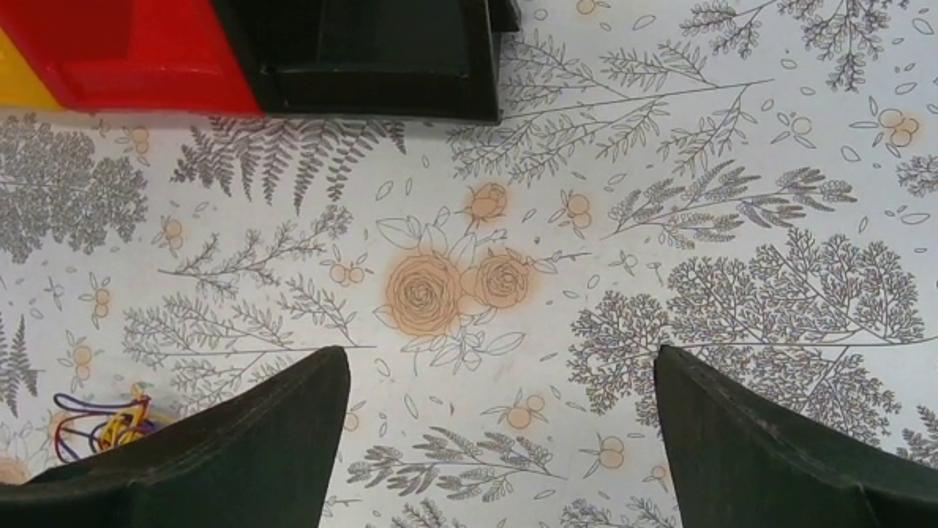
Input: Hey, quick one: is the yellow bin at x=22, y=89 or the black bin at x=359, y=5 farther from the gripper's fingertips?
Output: yellow bin
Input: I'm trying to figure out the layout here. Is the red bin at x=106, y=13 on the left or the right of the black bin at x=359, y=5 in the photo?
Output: left
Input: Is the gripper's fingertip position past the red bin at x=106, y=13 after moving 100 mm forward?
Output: Nope.
